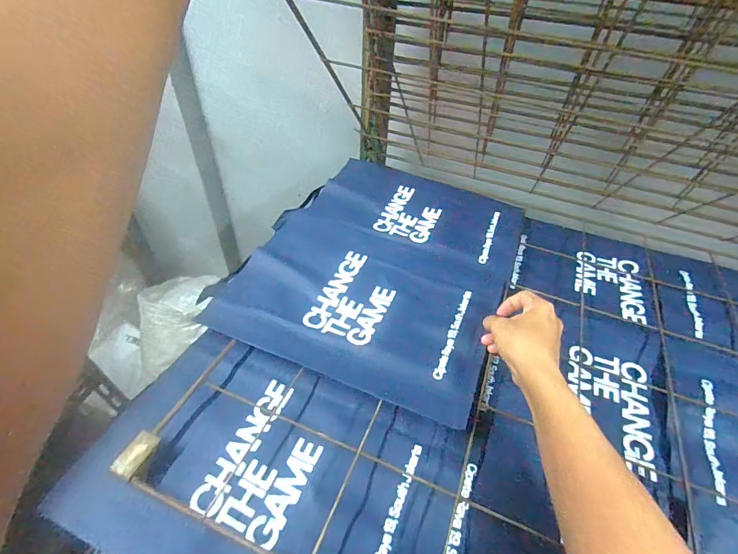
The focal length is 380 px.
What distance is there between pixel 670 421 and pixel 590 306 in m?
0.18

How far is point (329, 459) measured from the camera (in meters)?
0.39

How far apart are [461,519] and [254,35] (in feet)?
3.56

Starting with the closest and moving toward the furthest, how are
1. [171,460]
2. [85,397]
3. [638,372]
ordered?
[171,460] → [638,372] → [85,397]

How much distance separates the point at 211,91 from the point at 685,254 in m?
1.10

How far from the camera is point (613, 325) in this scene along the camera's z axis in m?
0.54

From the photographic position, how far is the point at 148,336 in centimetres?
115.2

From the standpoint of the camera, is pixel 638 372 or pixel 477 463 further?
pixel 638 372

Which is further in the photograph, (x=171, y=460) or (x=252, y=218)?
(x=252, y=218)

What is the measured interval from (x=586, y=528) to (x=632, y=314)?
361 millimetres

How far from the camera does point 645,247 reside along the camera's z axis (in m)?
0.65

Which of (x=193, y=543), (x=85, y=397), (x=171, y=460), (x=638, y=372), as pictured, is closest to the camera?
(x=193, y=543)

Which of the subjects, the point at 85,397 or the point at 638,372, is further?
the point at 85,397

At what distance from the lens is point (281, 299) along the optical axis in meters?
0.50

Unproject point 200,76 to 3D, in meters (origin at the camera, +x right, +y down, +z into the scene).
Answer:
(-0.430, -0.512, 0.972)

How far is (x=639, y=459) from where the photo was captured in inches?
16.19

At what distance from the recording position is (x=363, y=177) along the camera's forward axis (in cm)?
74.0

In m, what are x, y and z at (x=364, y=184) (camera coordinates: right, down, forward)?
(-0.009, -0.174, 0.718)

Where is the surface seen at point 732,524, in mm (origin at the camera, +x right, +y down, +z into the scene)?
(346, 235, 363)

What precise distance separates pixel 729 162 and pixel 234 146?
3.548 ft

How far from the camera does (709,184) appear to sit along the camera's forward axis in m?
0.55

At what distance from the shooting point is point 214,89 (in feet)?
3.29

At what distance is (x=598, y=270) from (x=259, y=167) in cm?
93.8
